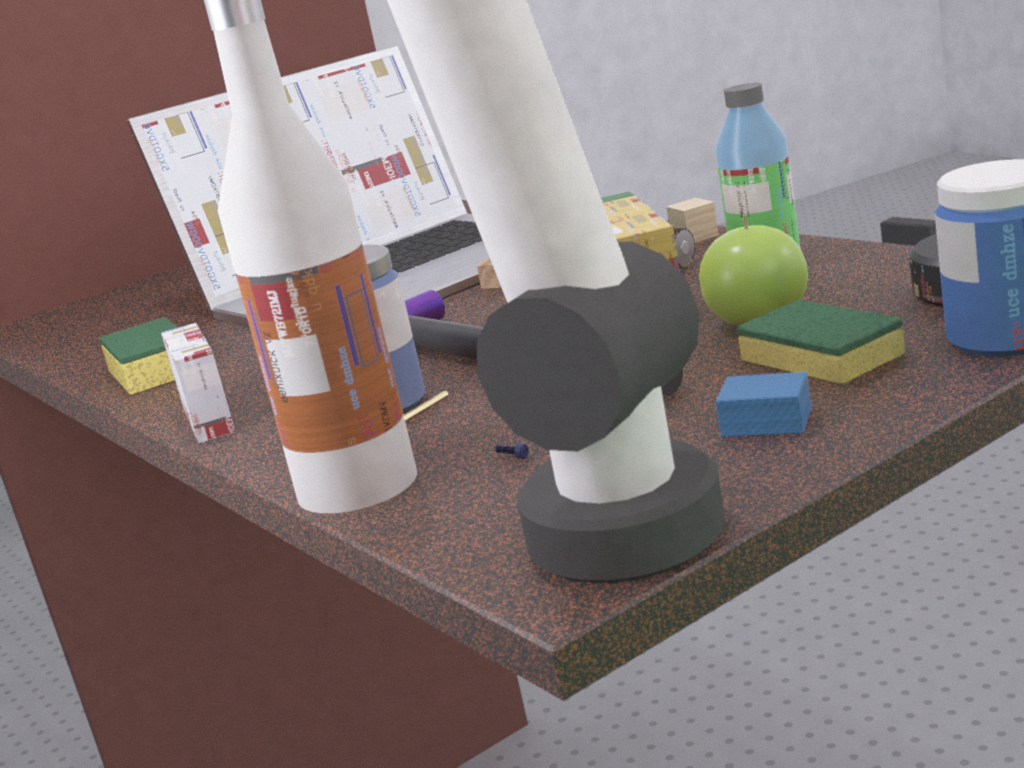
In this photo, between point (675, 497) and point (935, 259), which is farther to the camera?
point (935, 259)

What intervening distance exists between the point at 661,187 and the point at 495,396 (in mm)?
3789

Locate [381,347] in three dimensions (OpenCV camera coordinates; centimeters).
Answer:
(-7.7, -2.2, 80.1)

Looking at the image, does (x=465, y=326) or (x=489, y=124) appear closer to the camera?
(x=489, y=124)

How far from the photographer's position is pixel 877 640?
6.629ft

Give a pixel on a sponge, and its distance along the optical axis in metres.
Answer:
[139, 356], 1.110 metres

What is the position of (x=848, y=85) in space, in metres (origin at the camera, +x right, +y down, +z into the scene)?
(1.137, -1.009, 4.558)

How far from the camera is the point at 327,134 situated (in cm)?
139.3

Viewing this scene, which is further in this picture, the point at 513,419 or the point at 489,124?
the point at 513,419

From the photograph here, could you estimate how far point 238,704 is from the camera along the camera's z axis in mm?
1704

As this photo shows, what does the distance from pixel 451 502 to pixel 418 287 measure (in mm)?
456

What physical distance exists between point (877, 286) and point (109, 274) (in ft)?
2.92

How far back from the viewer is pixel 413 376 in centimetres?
94.4

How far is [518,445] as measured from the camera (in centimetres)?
82.6

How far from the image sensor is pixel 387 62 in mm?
1447

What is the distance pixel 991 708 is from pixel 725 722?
0.36 meters

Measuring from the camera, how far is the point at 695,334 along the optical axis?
681 millimetres

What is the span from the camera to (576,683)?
2.058 ft

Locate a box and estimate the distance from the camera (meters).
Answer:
[198,383], 0.960 meters
